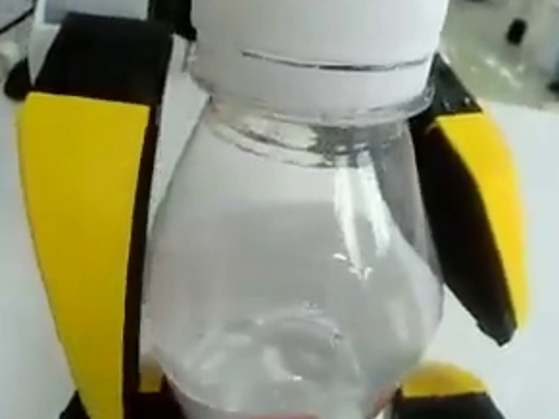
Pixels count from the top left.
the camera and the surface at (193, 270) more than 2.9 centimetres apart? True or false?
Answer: true
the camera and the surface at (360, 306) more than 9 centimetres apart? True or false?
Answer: false
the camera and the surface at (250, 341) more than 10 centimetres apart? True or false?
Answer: false
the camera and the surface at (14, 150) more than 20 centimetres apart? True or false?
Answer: true
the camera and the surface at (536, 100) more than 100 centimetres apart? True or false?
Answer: true
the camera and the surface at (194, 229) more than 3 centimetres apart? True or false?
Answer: true
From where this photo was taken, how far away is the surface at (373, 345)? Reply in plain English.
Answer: Roughly 6.8 centimetres from the viewpoint.
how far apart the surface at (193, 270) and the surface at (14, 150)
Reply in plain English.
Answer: About 31.5 centimetres.
